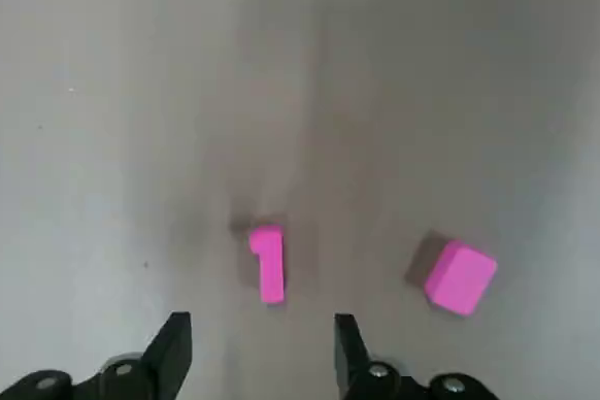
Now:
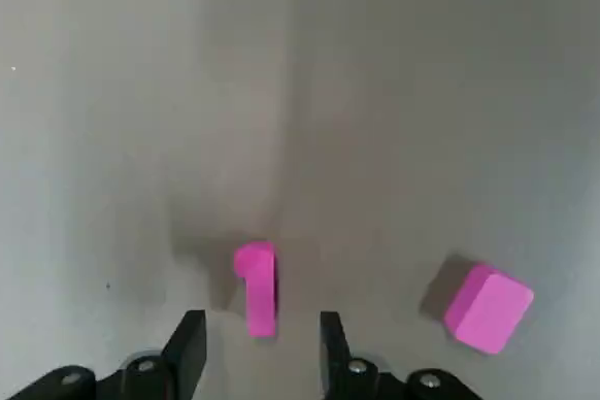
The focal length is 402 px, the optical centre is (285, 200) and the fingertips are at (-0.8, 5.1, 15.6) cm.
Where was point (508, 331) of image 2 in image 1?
[476, 296]
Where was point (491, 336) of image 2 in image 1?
[462, 301]
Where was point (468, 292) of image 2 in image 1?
[443, 264]
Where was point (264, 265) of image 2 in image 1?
[274, 244]
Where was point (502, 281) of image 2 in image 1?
[471, 255]
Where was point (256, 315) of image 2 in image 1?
[269, 286]
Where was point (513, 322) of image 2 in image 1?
[481, 288]
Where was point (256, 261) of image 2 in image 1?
[267, 241]
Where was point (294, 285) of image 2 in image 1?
[300, 260]
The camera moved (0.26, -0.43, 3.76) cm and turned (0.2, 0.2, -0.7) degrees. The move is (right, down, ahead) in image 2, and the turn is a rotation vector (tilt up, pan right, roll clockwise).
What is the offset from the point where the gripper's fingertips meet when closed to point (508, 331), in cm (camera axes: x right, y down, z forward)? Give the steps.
Same point in image 1: (476, 296)
Lens distortion: small
With the camera's turn undone = (476, 296) rotated by (-0.2, -0.2, 0.7) degrees = (473, 300)
Disparity in x = 473 - 508 = -35 px
Pixels from centre = 473 - 285 = 188 px
Depth = (focal length · move right - pixels from centre · move ahead) / disparity = (402 · 0.26 - 188 · 3.76) / (-35) = (104.52 - 706.88) / (-35) = -602.36 / (-35) = 17.2 cm
Right of the camera ≈ 9.7 cm
Down from the camera ≈ 5.7 cm
Offset = (right, down, depth) - fingertips = (9.7, 5.7, 17.2) - (-0.8, 5.1, 15.6) = (10.5, 0.6, 1.6) cm
Between the fingers? no
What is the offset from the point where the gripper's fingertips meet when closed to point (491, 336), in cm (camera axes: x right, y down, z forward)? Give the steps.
Same point in image 1: (462, 301)
Lens distortion: small
With the camera's turn undone = (462, 301) rotated by (-0.2, -0.2, 0.7) degrees = (459, 304)
Disparity in x = 459 - 491 = -32 px
Pixels from centre = 459 - 285 = 174 px
Depth = (focal length · move right - pixels from centre · move ahead) / disparity = (402 · 0.26 - 174 · 3.76) / (-32) = (104.52 - 654.24) / (-32) = -549.72 / (-32) = 17.2 cm
Right of the camera = (x - centre x) · depth / focal length = (491 - 285) · 17.2 / 402 = 8.8 cm
Down from the camera = (y - centre y) · depth / focal length = (336 - 200) · 17.2 / 402 = 5.8 cm
Offset = (right, down, depth) - fingertips = (8.8, 5.8, 17.2) - (-0.8, 5.1, 15.6) = (9.6, 0.7, 1.6) cm
Between the fingers? no
